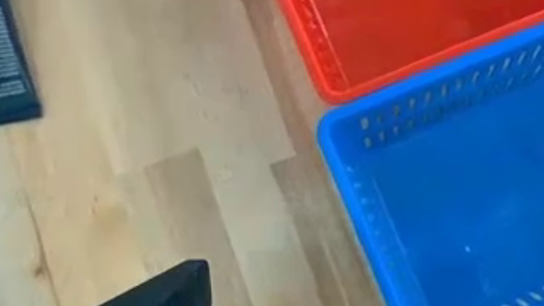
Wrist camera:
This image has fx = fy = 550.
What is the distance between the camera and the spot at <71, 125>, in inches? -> It's roughly 11.5 in from the lens.
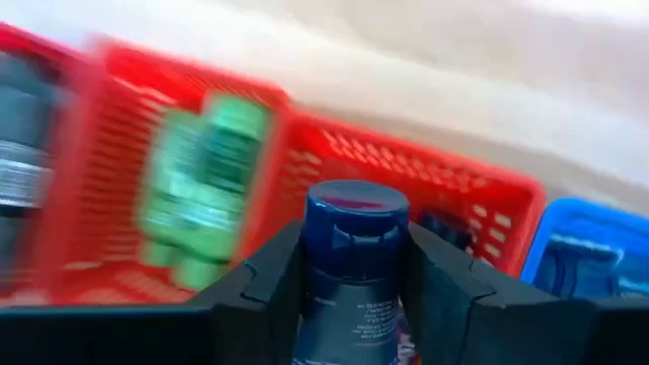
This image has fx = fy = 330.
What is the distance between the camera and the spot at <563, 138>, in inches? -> It's roughly 7.2 in from the lens.
